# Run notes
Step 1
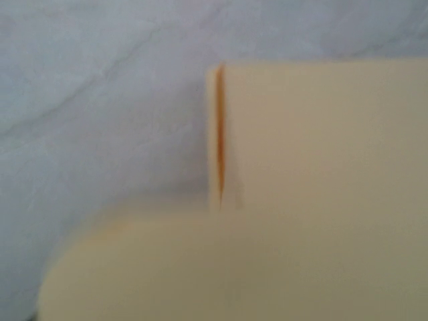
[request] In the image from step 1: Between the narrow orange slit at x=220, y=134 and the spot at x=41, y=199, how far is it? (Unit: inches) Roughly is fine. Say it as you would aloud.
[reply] Four inches.
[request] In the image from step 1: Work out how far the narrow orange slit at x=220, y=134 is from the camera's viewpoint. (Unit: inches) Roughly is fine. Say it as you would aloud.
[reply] Six inches.
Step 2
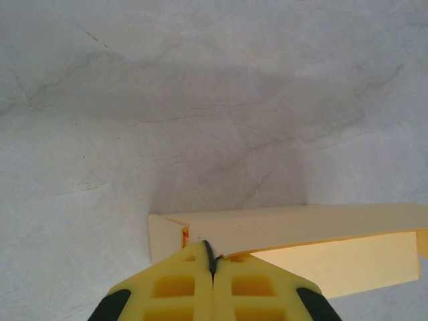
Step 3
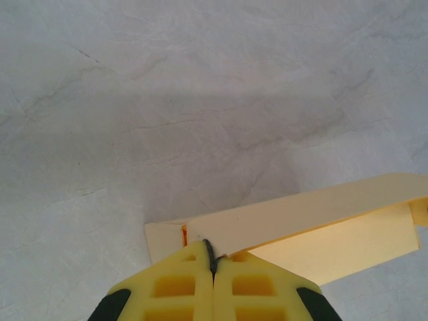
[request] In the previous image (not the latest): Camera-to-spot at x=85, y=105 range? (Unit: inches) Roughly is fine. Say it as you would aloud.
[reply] Eight inches.
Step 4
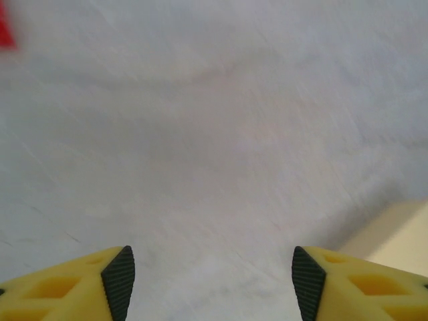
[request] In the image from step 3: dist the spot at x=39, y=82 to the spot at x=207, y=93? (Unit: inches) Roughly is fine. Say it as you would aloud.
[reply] Five inches.
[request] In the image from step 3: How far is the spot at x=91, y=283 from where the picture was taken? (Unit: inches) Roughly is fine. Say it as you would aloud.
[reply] Seven inches.
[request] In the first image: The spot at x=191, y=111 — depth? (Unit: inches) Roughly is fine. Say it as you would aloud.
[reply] Seven inches.
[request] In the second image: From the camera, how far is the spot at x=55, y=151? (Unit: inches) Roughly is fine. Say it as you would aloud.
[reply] Seven inches.
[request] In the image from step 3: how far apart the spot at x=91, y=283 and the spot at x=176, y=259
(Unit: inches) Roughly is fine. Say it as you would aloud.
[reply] Five inches.
